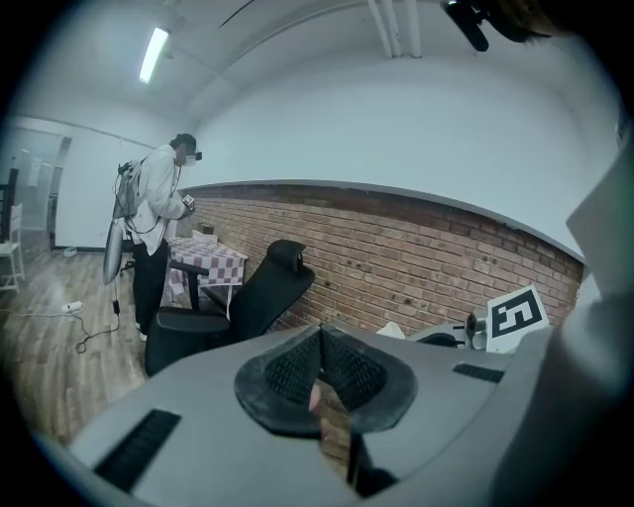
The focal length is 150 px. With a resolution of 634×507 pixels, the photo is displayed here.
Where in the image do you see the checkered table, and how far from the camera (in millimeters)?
(203, 260), 928 millimeters

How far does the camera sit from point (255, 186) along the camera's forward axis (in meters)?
1.324

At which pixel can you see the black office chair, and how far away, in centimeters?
(263, 292), 81.5 centimeters

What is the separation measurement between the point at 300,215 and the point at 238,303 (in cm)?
74.2

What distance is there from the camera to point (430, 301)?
2.307 feet

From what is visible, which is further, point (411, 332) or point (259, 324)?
point (411, 332)

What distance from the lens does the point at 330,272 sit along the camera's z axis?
3.186 ft

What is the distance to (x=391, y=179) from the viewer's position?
693 millimetres

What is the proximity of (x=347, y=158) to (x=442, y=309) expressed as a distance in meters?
1.028

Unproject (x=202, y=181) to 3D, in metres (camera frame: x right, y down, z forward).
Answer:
(-1.584, -0.956, 1.655)

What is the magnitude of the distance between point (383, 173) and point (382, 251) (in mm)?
431

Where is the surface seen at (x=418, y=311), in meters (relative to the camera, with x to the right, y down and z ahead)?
(0.573, 0.345, 0.728)

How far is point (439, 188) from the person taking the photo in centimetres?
58.8

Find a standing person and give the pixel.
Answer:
[159,229]

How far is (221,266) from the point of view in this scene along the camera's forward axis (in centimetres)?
106.9

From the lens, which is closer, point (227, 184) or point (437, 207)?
point (437, 207)

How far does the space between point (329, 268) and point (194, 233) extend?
1.536 metres

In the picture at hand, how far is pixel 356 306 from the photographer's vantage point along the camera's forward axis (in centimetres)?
88.8

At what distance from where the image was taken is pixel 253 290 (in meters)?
0.868

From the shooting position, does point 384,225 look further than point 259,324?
Yes
